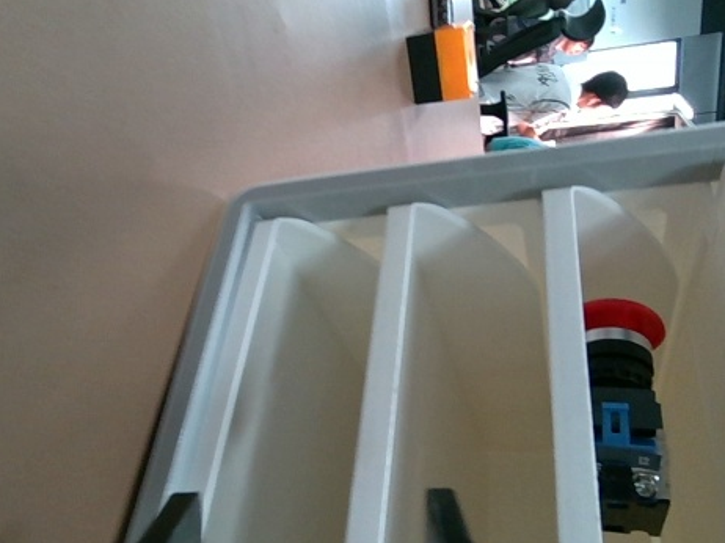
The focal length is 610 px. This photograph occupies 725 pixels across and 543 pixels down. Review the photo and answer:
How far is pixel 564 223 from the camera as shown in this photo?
240 mm

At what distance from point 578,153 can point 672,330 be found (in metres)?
0.10

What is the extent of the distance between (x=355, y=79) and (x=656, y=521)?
16.08 inches

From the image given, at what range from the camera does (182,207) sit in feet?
0.85

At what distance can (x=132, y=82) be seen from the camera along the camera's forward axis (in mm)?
231

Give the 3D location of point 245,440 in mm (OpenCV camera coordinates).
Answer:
(-48, 70, 248)

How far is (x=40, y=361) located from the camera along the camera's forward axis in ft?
0.60

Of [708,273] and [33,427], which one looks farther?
[708,273]

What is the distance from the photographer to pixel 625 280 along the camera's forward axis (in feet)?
0.91

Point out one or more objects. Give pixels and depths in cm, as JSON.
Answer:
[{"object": "red-capped button", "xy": [628, 408], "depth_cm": 20.1}]

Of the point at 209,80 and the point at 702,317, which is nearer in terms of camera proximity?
the point at 702,317

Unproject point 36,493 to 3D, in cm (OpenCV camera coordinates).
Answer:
(-9.8, 6.7, 17.8)

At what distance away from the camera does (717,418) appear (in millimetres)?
232

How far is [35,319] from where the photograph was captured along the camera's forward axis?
0.18 metres

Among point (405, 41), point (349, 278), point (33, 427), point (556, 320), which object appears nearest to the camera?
point (33, 427)

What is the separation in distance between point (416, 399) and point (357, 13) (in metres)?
0.38

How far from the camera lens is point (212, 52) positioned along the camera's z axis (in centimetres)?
28.9

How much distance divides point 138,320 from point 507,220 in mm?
160
